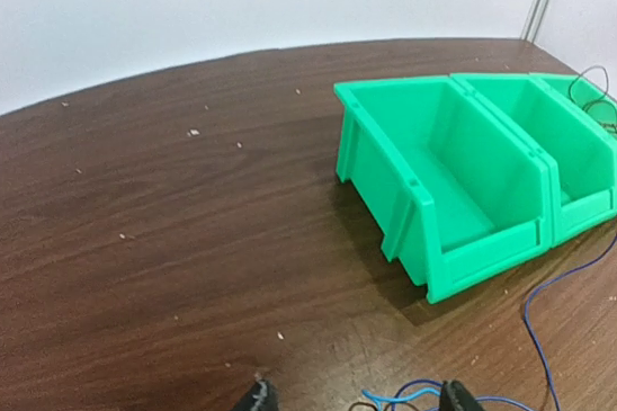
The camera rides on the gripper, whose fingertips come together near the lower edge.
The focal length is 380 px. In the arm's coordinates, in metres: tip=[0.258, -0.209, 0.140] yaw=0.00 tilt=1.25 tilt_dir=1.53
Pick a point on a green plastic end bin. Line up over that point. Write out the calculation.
Green plastic end bin: at (455, 191)
Going straight down, the gripper lands: below the image
Offset right in the image: about 0.107 m
Offset up in the image: about 0.226 m
Image right, in the arm's axes = (cos(yaw), sin(yaw)) = (cos(0.00), sin(0.00)) = (1.000, 0.000)
Image up, in the arm's axes = (-sin(yaw), cos(yaw)) = (0.000, 1.000)
Move = offset right * image right + offset up * image up = 0.107 * (1.000, 0.000) + 0.226 * (0.000, 1.000) = (0.107, 0.226) m
New position = tip + move = (0.258, -0.209) + (0.107, 0.226) = (0.365, 0.017) m
Distance to move = sqrt(0.107^2 + 0.226^2) = 0.250 m
Already lined up (within 0.02 m)? 0.250 >= 0.02, so no
